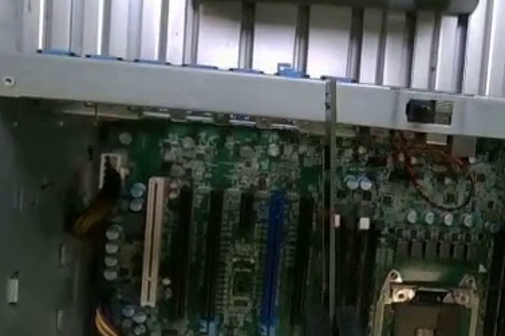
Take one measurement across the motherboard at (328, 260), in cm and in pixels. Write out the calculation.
Physical span ≈ 27.2 cm
Endpoints: (100, 252), (487, 267)
Span in the image = √((487 − 100)² + (267 − 252)²) = 387 px
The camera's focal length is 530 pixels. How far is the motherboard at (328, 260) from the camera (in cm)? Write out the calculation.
Distance = focal length × physical span ÷ span in the image = 530 × 27.2 ÷ 387 = 37.3 cm
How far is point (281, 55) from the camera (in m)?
0.38
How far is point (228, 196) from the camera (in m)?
0.36
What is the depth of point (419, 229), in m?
0.37
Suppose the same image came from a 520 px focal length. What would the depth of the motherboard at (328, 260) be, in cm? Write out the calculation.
Distance = focal length × physical span ÷ span in the image = 520 × 27.2 ÷ 387 = 36.5 cm
